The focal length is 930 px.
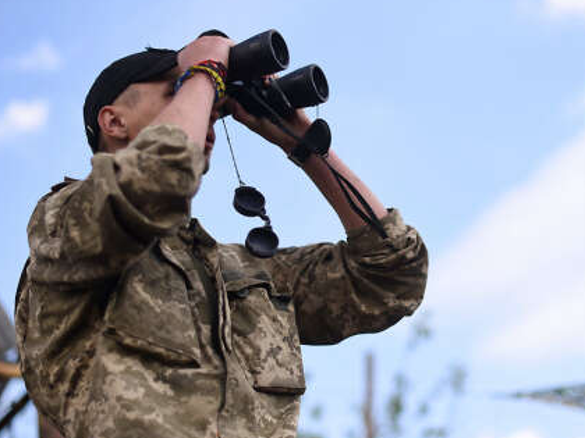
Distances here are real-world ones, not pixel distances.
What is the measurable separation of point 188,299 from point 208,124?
0.34 meters

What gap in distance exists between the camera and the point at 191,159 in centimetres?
163

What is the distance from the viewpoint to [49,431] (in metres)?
4.26

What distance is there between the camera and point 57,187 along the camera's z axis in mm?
1881

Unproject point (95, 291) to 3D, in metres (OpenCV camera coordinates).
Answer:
(-0.35, 0.13, 1.70)

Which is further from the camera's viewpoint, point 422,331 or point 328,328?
point 422,331

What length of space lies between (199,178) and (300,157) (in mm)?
592

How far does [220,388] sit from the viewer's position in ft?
5.60

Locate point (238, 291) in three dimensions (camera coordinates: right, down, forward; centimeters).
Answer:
(-11, 15, 195)

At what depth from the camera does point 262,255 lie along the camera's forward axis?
2029mm

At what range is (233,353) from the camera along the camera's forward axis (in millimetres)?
1817

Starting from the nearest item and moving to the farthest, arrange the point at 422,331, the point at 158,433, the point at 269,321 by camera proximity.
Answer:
the point at 158,433, the point at 269,321, the point at 422,331

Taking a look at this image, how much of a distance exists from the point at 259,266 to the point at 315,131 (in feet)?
1.12

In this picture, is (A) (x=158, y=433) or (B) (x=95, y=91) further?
(B) (x=95, y=91)

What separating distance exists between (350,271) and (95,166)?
0.80 meters

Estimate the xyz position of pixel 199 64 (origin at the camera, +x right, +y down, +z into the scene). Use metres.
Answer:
(-0.19, -0.31, 1.90)

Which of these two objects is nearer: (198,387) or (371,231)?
(198,387)

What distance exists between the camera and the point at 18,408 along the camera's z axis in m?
5.81

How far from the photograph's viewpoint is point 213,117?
6.53 ft

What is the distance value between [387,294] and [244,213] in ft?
1.37

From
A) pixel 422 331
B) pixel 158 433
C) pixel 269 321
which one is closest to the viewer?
pixel 158 433

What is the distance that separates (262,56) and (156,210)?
490 mm

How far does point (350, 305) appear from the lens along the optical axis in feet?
7.30
